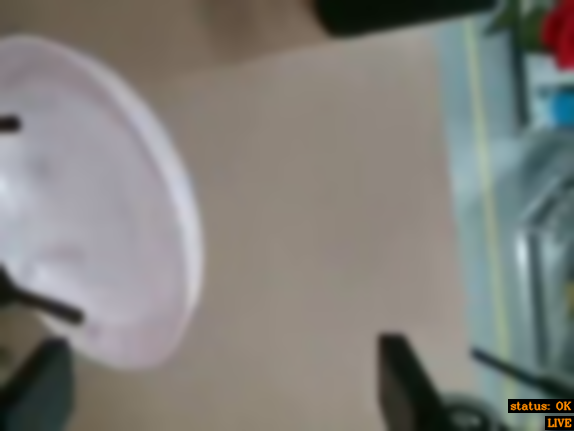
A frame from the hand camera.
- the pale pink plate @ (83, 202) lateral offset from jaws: 9.1cm to the left
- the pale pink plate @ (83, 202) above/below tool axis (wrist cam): 1.3cm up
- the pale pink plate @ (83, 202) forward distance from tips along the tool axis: 13.9cm
